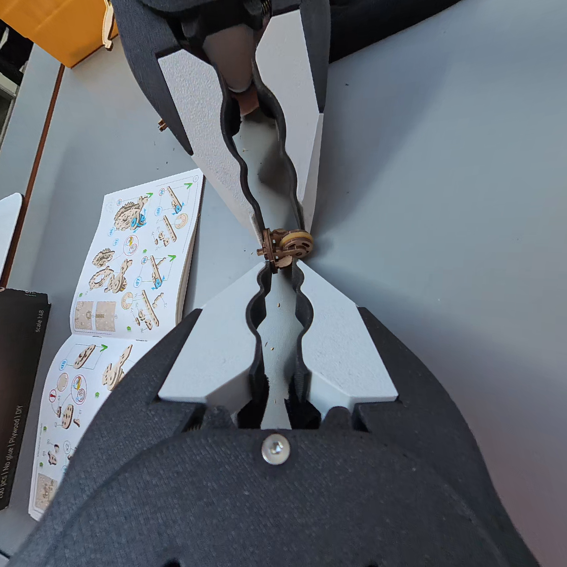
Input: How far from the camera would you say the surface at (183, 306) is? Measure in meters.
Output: 0.189
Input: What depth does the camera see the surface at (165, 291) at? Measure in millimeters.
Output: 189
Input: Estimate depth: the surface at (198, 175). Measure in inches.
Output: 8.4
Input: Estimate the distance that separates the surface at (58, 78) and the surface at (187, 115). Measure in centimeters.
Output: 52.3
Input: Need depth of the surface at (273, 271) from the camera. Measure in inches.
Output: 5.7
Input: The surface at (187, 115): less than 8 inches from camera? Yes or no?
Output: yes
